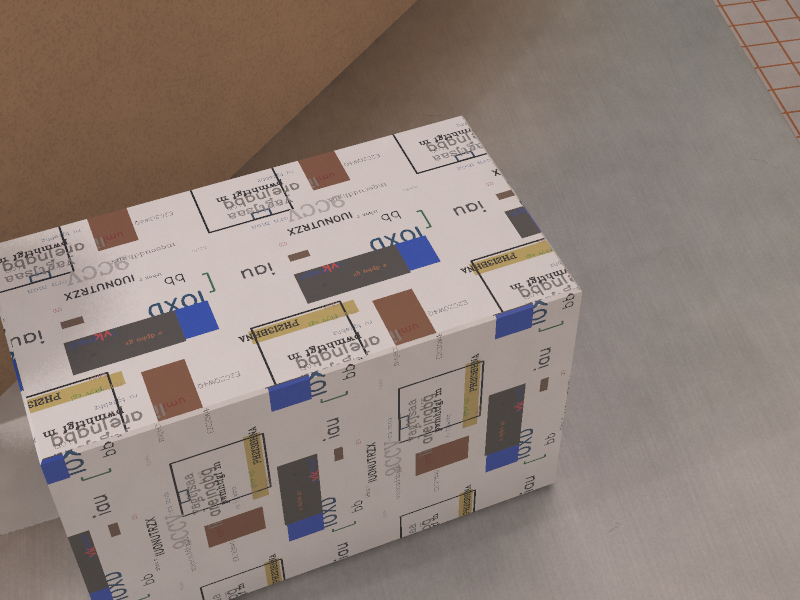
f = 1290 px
Q: What's the distance from my viewpoint to the box seen at column 290, row 364 in millimeters? A rough figure will do.
A: 283 millimetres.
Q: Of the spot at pixel column 156, row 447 and the spot at pixel column 431, row 45, which sits deeper in the scene?
A: The spot at pixel column 431, row 45.
Q: Estimate depth: the spot at pixel column 196, row 330. (in millimeters) A rough figure will do.
A: 290 millimetres.
Q: Does the spot at pixel column 170, row 133 appear deeper in the image than the spot at pixel column 427, row 467? (yes/no)
A: Yes.
Q: Next, the distance between the spot at pixel column 196, row 330 and the spot at pixel column 471, row 459. (in millimeters) A rough figure will do.
A: 84 millimetres.
Q: What is the depth value of the spot at pixel column 471, row 459 in millimeters? A rough figure will do.
A: 331 millimetres.
